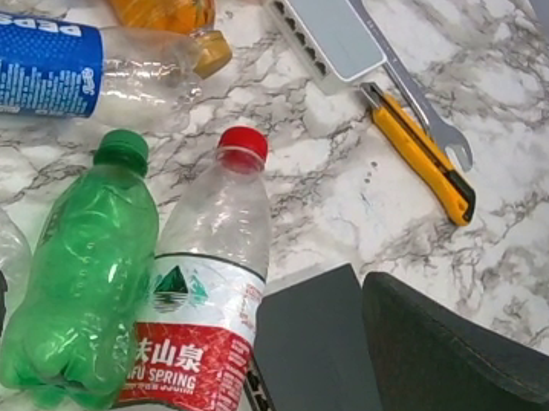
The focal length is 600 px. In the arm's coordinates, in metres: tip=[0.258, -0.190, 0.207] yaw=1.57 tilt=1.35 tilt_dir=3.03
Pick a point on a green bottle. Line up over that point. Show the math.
Green bottle: pixel (83, 278)
Where the gripper would land: (51, 373)
Gap right in the picture ≈ 0.009 m
Gap up in the picture ≈ 0.044 m
Picture right, in the arm's axes = (cos(yaw), sin(yaw)) = (cos(1.57), sin(1.57)) = (0.001, 1.000)
Picture up, in the arm's axes = (-sin(yaw), cos(yaw)) = (-1.000, 0.001)
Move = gap right · picture right + gap up · picture up = 0.009 · (0.001, 1.000) + 0.044 · (-1.000, 0.001) = (-0.044, 0.009) m
New position = tip + move = (0.258, -0.190) + (-0.044, 0.009) = (0.214, -0.181) m
Length of the move = √((-0.044)² + 0.009²) = 0.045 m
Lined up already (within 0.02 m)? 0.045 ≥ 0.02, so no
